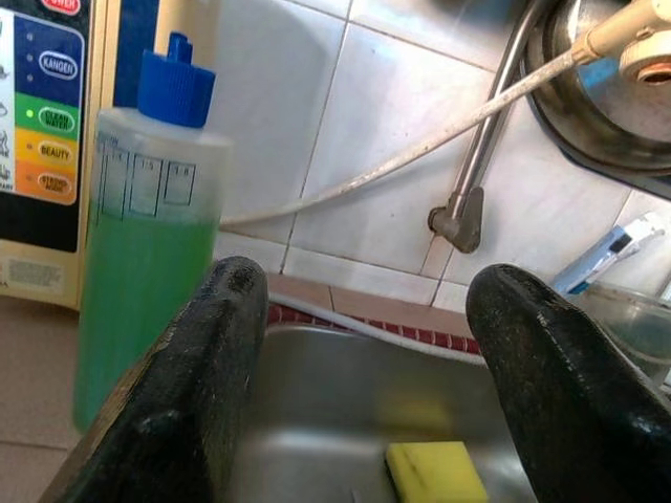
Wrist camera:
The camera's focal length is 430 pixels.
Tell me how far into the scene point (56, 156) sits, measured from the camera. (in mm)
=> Maybe 242 mm.
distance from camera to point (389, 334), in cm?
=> Approximately 43.1 cm.
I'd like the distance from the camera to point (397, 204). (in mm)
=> Estimated at 473 mm.
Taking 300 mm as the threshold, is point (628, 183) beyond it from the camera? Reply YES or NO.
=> YES
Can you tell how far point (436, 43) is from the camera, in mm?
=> About 421 mm.
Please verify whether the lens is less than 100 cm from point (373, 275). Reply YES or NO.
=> YES
